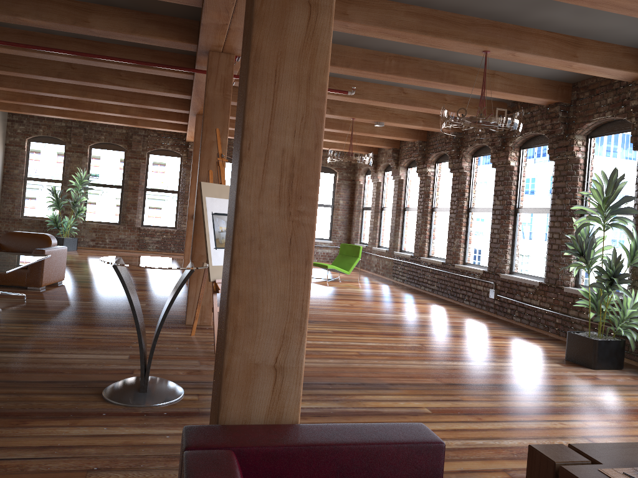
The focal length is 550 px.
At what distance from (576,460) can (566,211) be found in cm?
601

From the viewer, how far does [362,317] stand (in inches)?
299

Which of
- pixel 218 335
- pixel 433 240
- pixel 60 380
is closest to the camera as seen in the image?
pixel 218 335

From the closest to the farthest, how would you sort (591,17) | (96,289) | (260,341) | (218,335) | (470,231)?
1. (260,341)
2. (218,335)
3. (591,17)
4. (96,289)
5. (470,231)

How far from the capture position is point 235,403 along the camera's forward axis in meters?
1.90

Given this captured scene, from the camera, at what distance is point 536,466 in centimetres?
196

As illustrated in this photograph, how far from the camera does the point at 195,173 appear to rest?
10.4 meters

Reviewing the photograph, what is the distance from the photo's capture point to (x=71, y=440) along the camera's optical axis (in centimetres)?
297

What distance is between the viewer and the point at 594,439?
3661 mm

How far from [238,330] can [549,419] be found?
10.0 feet

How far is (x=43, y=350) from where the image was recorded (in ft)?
15.3

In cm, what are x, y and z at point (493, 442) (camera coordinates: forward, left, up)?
(346, -109, -144)

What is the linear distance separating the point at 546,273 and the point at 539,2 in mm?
4004

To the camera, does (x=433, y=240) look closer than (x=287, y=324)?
No

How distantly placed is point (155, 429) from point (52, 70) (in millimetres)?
7016

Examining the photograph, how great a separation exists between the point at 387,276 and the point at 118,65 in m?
8.07

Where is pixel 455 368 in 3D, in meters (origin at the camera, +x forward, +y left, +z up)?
(5.22, -1.29, -1.47)

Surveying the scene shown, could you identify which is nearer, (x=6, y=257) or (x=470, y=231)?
(x=6, y=257)

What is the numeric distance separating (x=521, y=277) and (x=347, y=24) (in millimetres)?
4993

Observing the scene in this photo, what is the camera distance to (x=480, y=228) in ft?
31.8

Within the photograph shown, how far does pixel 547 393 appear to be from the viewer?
467 cm

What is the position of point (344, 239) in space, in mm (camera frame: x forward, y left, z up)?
(16261, -762, -761)

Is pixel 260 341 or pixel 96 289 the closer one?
pixel 260 341
